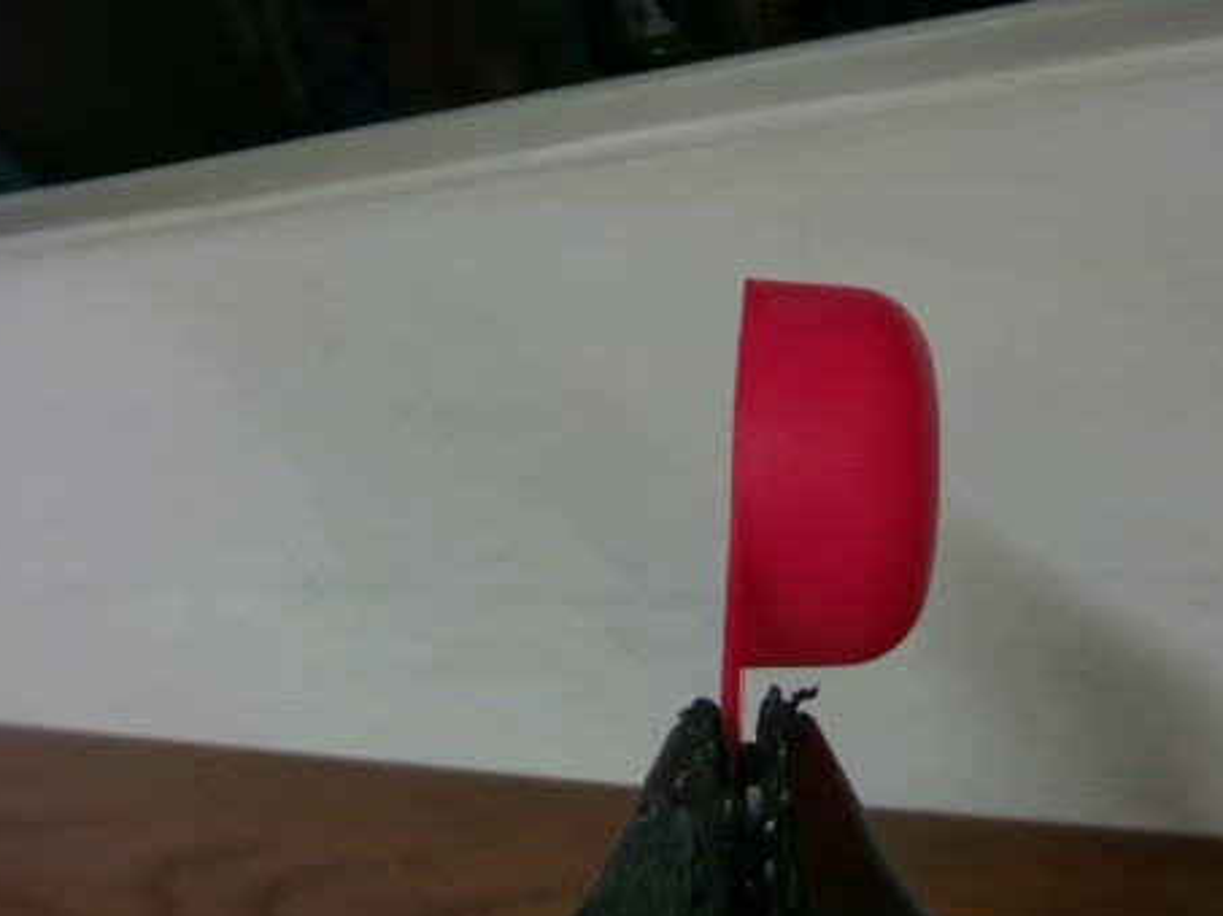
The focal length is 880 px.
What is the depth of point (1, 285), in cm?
46.4
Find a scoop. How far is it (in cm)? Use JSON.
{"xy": [832, 514], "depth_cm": 9.7}
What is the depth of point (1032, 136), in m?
0.303
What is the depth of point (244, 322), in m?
0.432
